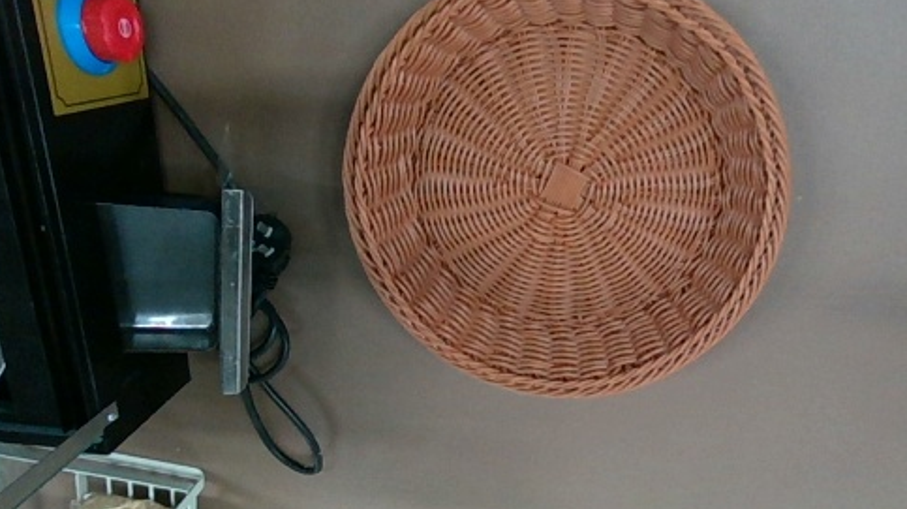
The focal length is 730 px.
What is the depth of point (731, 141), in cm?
48.9
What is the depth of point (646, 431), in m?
0.606
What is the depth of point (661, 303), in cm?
54.2
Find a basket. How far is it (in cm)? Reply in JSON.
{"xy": [566, 169], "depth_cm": 51.4}
